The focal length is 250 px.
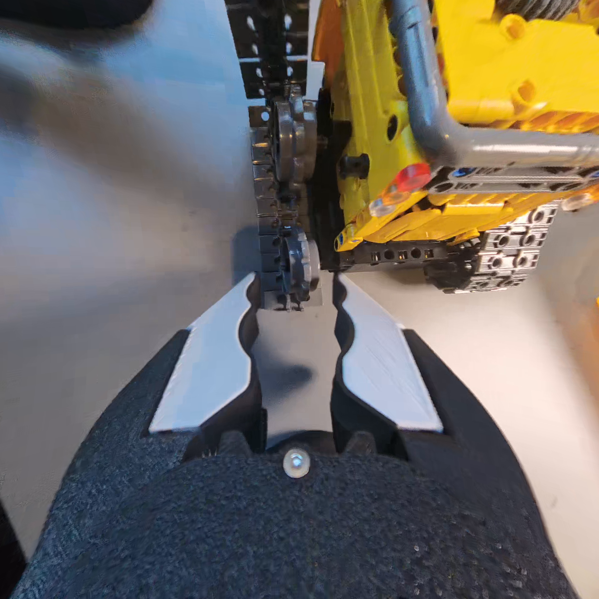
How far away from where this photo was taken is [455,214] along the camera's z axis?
0.096 m

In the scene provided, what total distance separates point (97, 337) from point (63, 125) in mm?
130

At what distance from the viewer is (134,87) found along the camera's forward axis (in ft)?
0.529

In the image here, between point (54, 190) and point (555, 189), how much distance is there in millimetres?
239

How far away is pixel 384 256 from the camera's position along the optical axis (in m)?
0.138

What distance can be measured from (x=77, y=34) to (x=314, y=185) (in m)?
0.183

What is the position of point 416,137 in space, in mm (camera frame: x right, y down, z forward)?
(28, -38, 59)

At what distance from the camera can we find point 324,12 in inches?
3.78

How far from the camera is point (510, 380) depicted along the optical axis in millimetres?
181

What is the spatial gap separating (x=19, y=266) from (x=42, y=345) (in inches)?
1.82

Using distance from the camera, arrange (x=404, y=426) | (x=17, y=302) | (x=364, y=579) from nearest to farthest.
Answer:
(x=364, y=579) → (x=404, y=426) → (x=17, y=302)

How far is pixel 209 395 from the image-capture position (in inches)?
2.72

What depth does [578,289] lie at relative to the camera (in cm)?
19.9

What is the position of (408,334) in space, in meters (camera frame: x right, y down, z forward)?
(0.039, 0.013, 0.091)

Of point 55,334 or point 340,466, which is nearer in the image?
point 340,466

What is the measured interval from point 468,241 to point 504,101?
9.0 cm

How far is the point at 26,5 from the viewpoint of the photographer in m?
0.146

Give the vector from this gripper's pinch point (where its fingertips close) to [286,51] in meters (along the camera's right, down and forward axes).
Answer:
(-0.005, -0.090, -0.047)

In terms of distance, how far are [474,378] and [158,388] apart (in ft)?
0.645

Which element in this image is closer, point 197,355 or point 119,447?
point 119,447

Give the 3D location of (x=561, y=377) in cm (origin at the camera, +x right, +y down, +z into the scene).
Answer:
(19.5, 5.9, 18.8)

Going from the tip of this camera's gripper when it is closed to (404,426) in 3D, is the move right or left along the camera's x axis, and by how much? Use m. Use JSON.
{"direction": "right", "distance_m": 0.026}

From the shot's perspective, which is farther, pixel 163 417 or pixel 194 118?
pixel 194 118

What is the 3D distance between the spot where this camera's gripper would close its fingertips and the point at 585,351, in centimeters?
23.1

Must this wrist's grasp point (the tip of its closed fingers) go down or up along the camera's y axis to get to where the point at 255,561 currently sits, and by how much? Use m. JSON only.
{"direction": "down", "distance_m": 0.056}

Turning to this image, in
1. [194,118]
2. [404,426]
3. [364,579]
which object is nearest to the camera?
[364,579]

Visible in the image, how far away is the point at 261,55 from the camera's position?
0.351 feet
